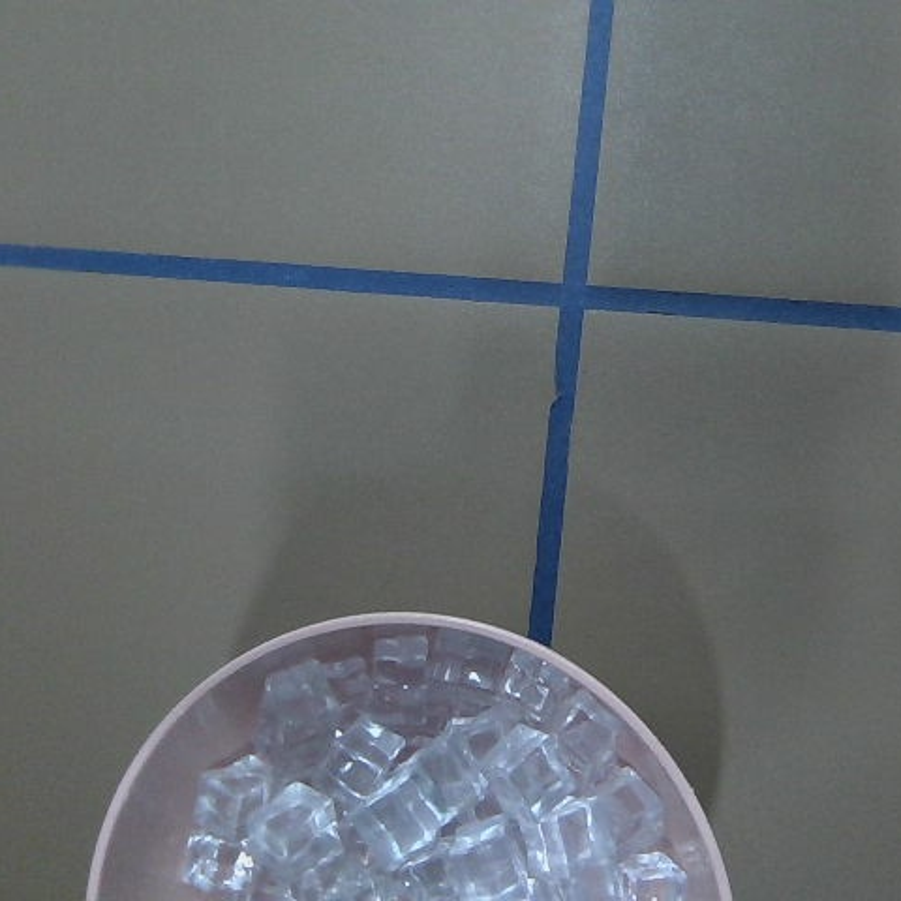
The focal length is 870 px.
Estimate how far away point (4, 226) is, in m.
0.390
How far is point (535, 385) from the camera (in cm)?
36.4
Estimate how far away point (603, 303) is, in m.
0.364
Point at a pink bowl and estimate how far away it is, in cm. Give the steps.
Position in the image: (395, 624)
Opposite edges: (136, 757), (671, 757)
Size in the image = 671 - 136 = 535 px
True size ≈ 16.6 cm
Distance = focal length × true size / size in the image = 870 × 16.6 / 535 = 27.0 cm
